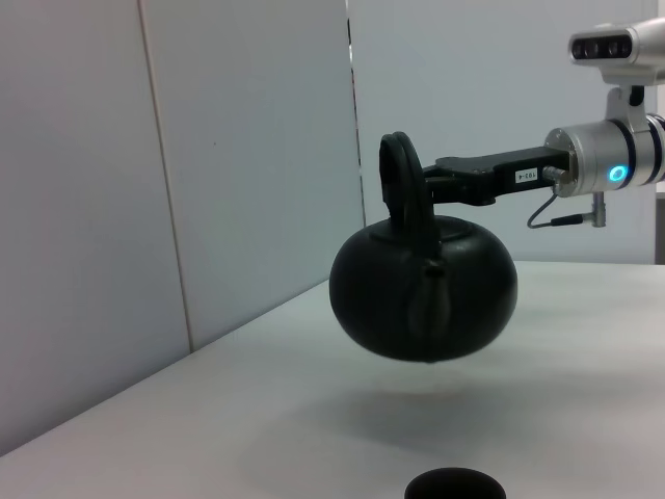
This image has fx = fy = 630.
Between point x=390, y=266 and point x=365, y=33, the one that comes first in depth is point x=390, y=266.
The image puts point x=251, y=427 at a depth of 482 millimeters.
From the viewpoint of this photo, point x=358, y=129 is 942 millimeters away.
